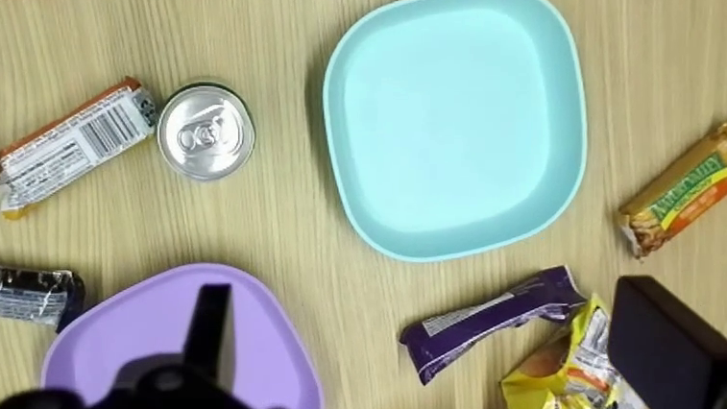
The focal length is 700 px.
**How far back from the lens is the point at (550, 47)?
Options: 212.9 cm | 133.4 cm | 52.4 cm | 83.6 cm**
52.4 cm

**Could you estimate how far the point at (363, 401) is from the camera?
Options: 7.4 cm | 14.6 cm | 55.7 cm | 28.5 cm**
55.7 cm

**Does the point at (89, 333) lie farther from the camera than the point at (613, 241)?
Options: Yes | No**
No

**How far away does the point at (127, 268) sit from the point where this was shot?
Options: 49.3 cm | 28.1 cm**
49.3 cm

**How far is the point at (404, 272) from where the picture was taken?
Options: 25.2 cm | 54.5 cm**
54.5 cm

